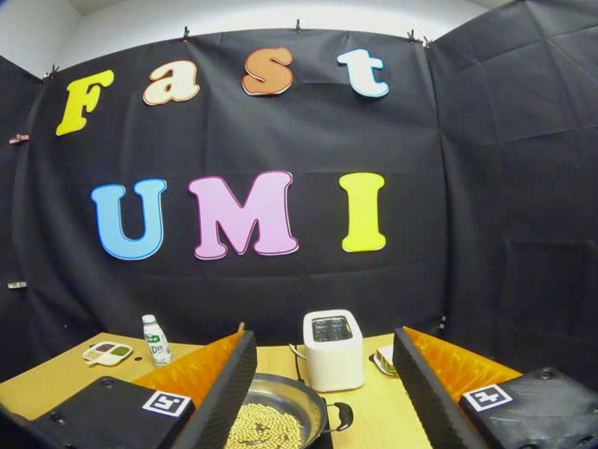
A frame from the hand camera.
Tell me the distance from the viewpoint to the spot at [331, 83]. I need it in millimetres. Around 1010 mm
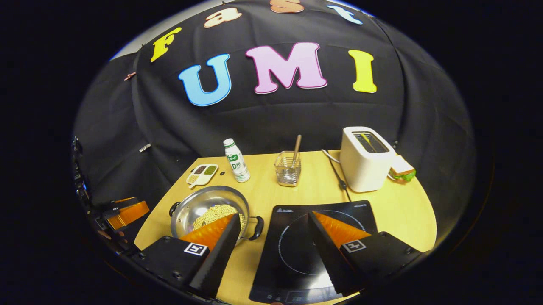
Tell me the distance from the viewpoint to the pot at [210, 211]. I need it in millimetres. Around 400 mm
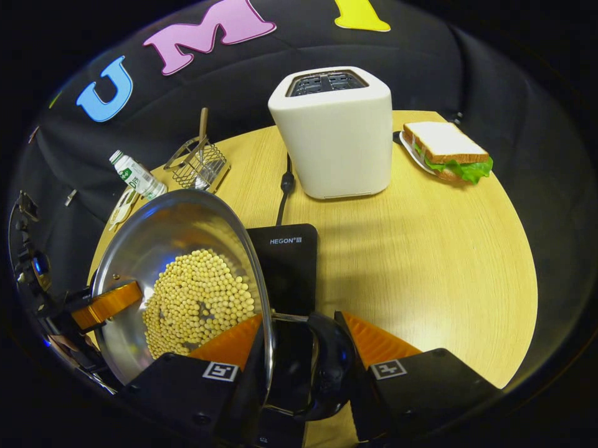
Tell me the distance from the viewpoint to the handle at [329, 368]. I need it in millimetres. Around 75 mm
